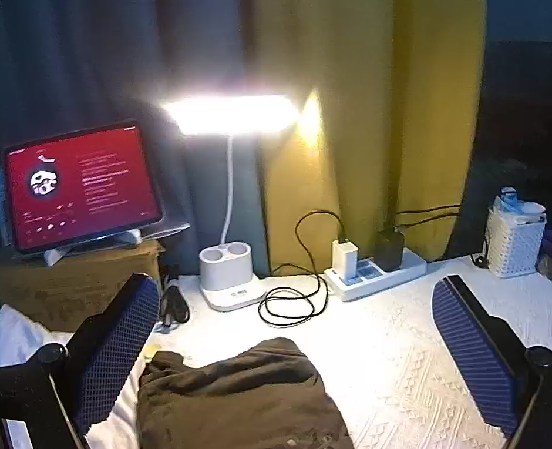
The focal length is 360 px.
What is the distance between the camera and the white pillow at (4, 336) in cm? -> 36.1
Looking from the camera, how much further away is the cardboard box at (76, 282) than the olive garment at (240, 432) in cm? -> 11.4
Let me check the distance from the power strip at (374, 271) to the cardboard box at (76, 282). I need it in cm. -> 49.9
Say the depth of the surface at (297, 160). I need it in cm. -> 55.4
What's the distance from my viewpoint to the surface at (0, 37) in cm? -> 41.5
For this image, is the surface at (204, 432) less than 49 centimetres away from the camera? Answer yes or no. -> Yes.
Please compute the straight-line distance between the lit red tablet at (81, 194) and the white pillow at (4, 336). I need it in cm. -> 24.3
